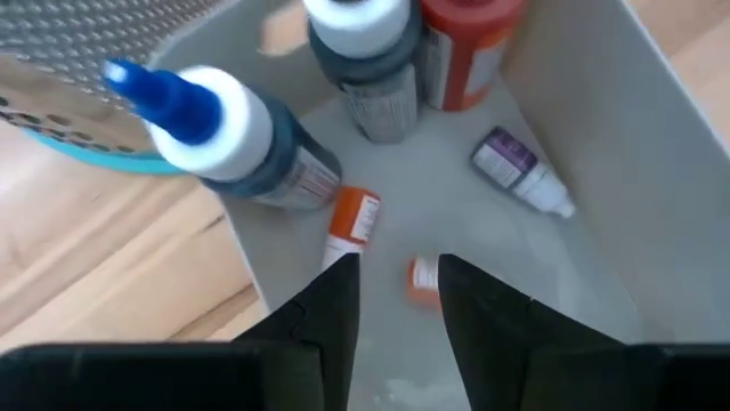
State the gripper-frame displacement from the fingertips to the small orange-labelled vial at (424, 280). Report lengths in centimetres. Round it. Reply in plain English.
Measured from the fingertips in the gripper frame, the small orange-labelled vial at (424, 280) lies 1 cm right, 3 cm down and 4 cm forward.
